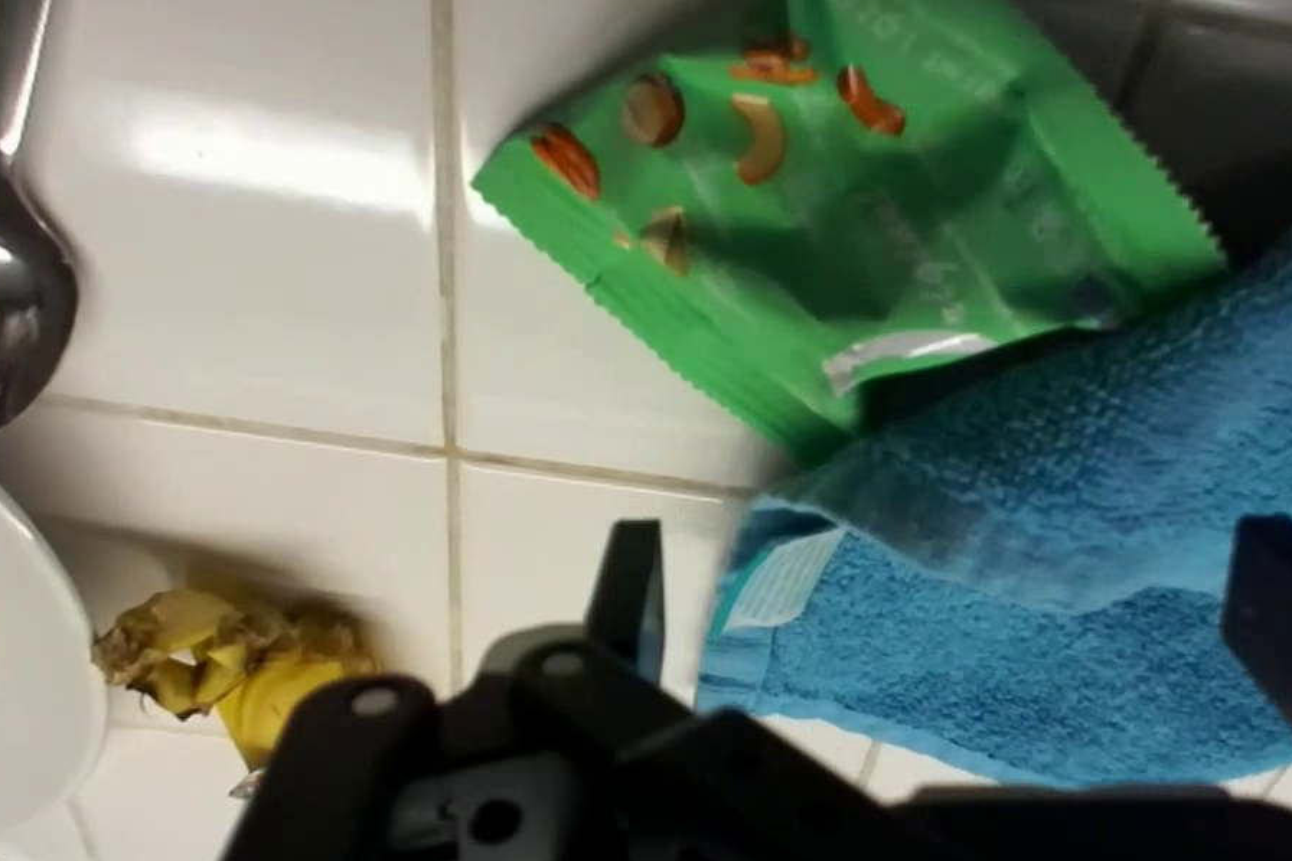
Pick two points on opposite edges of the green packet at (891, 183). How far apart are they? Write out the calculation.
Physical span ≈ 8.4 cm
Edge pixels: (669, 363), (1055, 51)
Span in the image = sqrt((1055 - 669)^2 + (363 - 51)^2) = 496 px
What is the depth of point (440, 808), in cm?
10.8
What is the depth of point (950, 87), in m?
0.152
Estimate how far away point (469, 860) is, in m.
0.113
